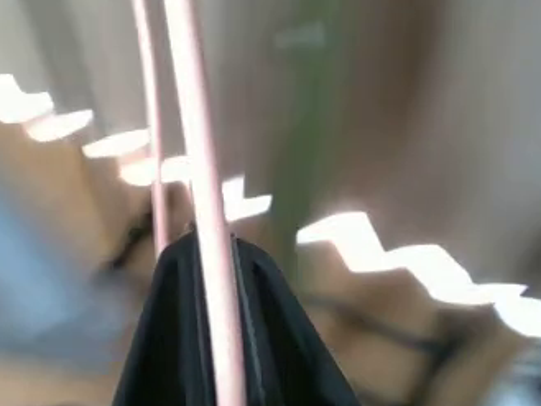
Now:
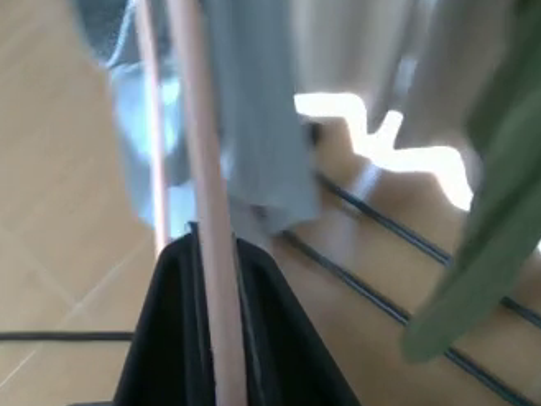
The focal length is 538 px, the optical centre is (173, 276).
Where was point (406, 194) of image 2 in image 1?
[254, 236]
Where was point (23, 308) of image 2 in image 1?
out of view
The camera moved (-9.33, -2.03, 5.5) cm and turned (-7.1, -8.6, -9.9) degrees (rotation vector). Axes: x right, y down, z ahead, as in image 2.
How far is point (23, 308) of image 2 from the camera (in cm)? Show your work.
In image 1: out of view, so can't triangulate
Estimated depth ~ 121.7 cm
